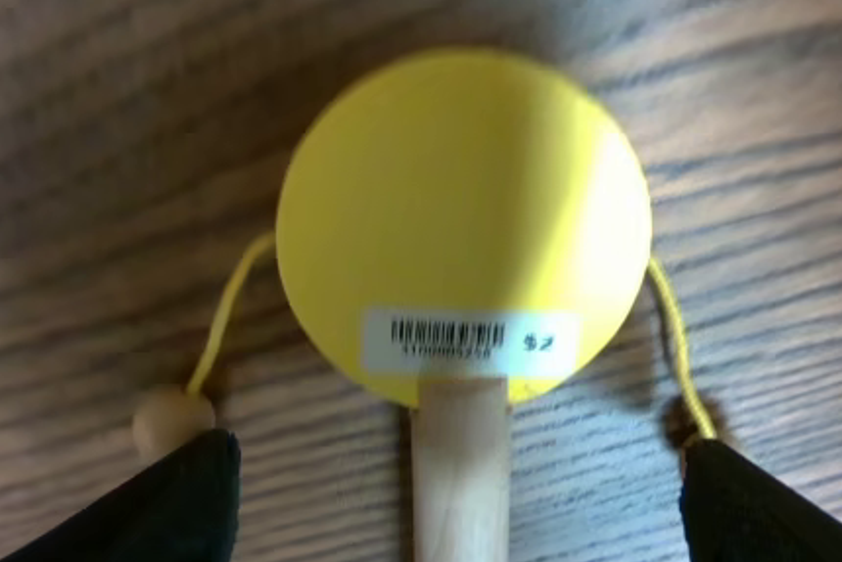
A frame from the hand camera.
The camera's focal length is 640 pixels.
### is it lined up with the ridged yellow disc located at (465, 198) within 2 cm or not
no

